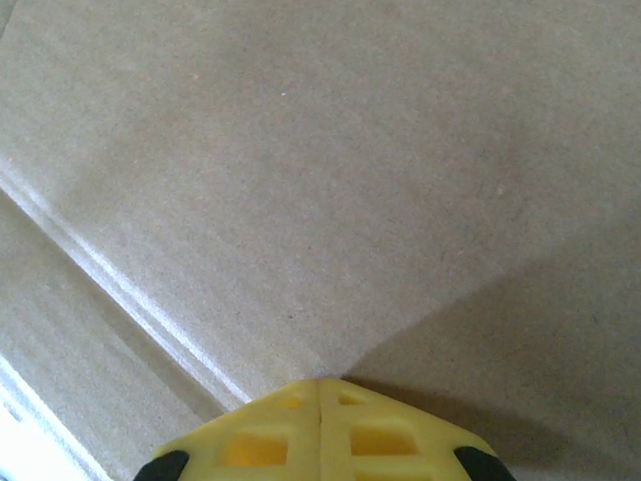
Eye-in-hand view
depth from camera for the point at 610,153 ~7.5cm
Now determine: the point at 619,414 or the point at 32,336, which is farther from the camera? the point at 32,336
Quick one: depth of the point at 180,249? ~10.4cm
